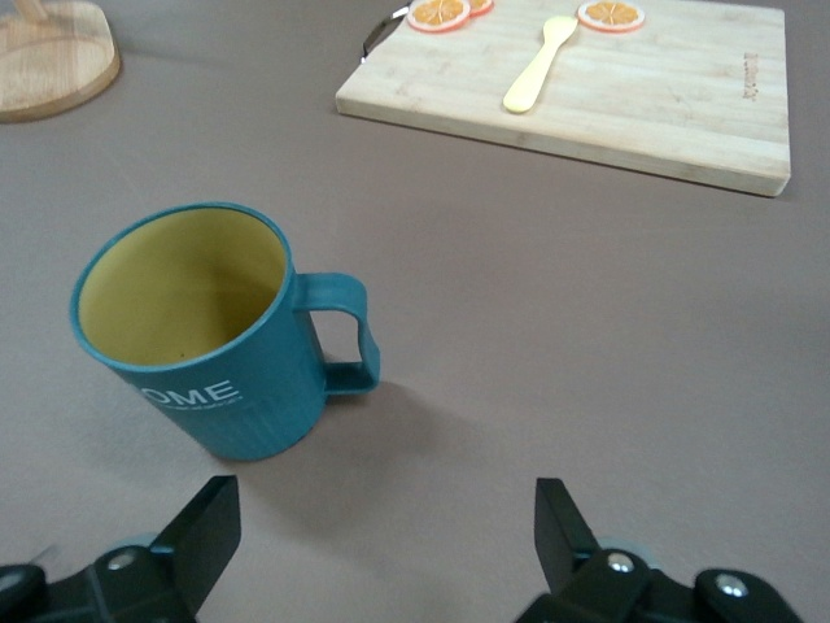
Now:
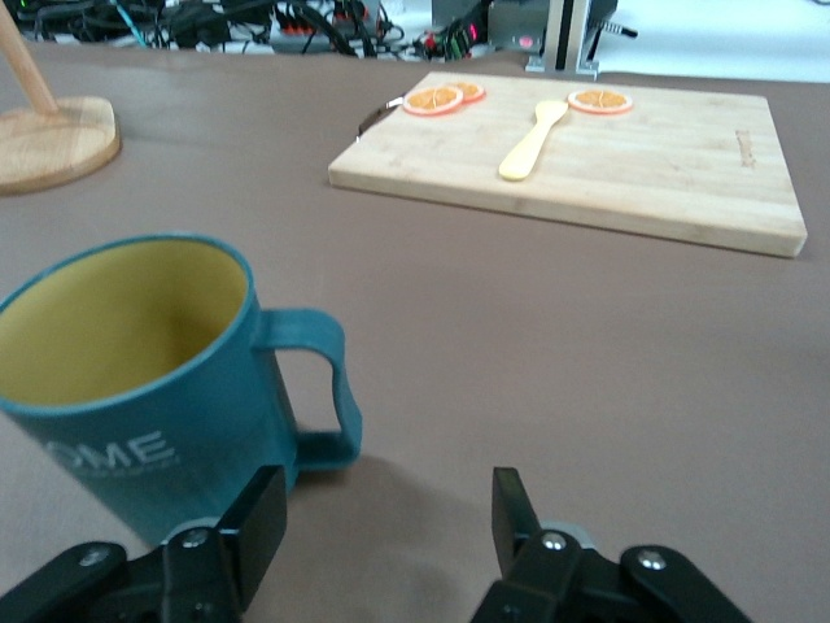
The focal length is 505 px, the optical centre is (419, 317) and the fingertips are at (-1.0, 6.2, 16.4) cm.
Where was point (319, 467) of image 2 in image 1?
[344, 393]
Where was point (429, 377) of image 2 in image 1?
[437, 311]
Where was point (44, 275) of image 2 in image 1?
[110, 245]
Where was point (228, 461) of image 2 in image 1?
[277, 396]
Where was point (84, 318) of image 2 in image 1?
[145, 278]
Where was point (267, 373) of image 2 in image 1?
[304, 327]
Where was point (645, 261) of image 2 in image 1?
[637, 199]
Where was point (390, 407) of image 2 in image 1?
[403, 339]
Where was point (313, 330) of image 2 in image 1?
[342, 293]
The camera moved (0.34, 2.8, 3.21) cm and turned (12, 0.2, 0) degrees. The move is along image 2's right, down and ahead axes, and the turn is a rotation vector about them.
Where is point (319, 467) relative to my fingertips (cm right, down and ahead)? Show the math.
Match in image 1: (344, 393)
Lens distortion: small
Corrected for the turn = (344, 393) rotated by (-12, -0.2, 0) degrees = (338, 506)
Disparity in y = 506 - 467 = 39 px
Pixels from centre = 506 - 317 = 189 px
Depth = (focal length * move down - pixels from centre * move ahead) / disparity = (505 * 2.8 - 189 * 3.21) / 39 = (1414 - 606.69) / 39 = 807.31 / 39 = 20.7 cm
Right of the camera = (x - centre x) * depth / focal length = (319 - 419) * 20.7 / 505 = -4.1 cm
Down from the camera = (y - centre y) * depth / focal length = (467 - 317) * 20.7 / 505 = 6.1 cm
Offset = (right, down, depth) - fingertips = (-4.1, 6.1, 20.7) - (-1.0, 6.2, 16.4) = (-3.1, -0.1, 4.3) cm
Between the fingers? no
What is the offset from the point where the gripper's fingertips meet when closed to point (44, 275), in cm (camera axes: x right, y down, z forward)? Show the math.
Match in image 1: (110, 245)
Lens distortion: small
Corrected for the turn = (110, 245) rotated by (-12, -0.2, 0) degrees = (110, 351)
Disparity in y = 351 - 275 = 76 px
Pixels from centre = 351 - 317 = 34 px
Depth = (focal length * move down - pixels from centre * move ahead) / disparity = (505 * 2.8 - 34 * 3.21) / 76 = (1414 - 109.14) / 76 = 1304.86 / 76 = 17.2 cm
Right of the camera ≈ -13.0 cm
Down from the camera ≈ -1.4 cm
Offset = (right, down, depth) - fingertips = (-13.0, -1.4, 17.2) - (-1.0, 6.2, 16.4) = (-12.0, -7.6, 0.8) cm
Between the fingers? no
